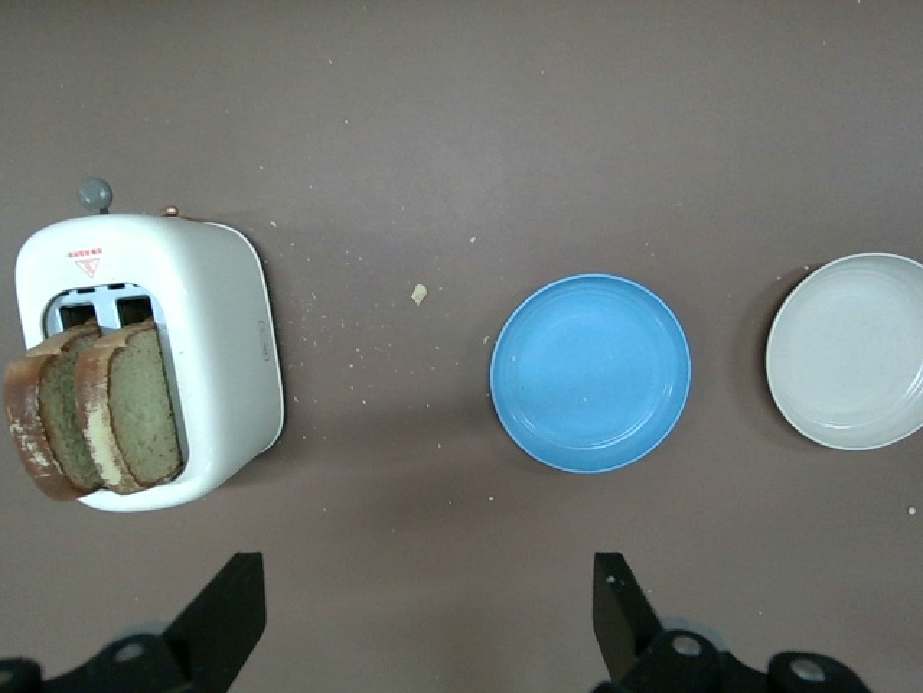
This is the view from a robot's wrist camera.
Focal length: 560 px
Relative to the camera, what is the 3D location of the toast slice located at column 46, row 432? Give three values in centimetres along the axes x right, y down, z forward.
[-25.7, 4.9, 33.9]
